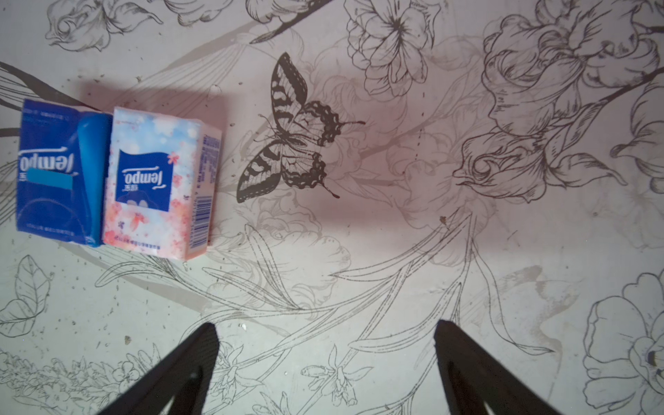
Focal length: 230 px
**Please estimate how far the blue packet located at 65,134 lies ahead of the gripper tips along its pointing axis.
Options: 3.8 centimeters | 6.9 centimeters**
6.9 centimeters

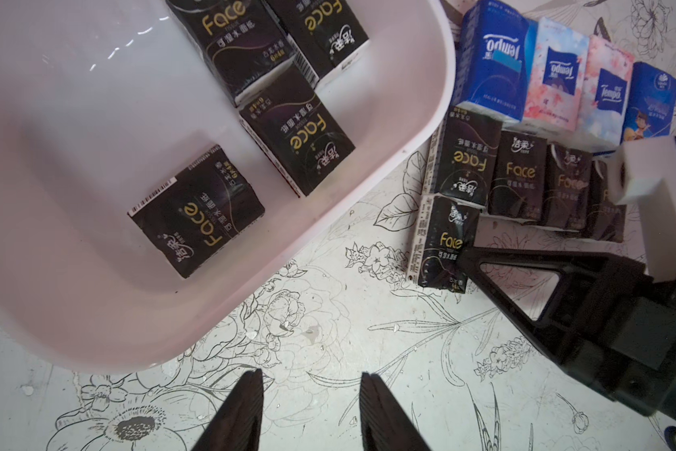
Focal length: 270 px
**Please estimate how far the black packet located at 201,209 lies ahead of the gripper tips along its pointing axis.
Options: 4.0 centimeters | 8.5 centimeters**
8.5 centimeters

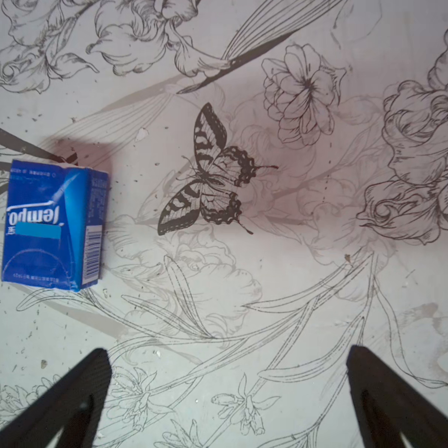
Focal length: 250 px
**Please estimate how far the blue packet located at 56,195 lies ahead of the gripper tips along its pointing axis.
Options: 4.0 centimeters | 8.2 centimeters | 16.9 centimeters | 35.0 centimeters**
8.2 centimeters

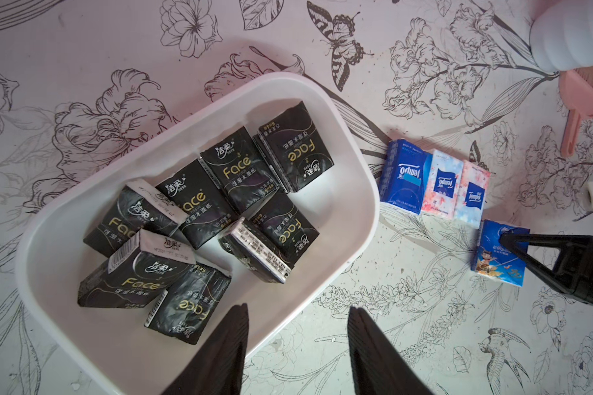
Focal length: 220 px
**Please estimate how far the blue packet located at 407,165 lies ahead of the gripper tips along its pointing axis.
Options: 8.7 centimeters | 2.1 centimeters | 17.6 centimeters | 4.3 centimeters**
17.6 centimeters

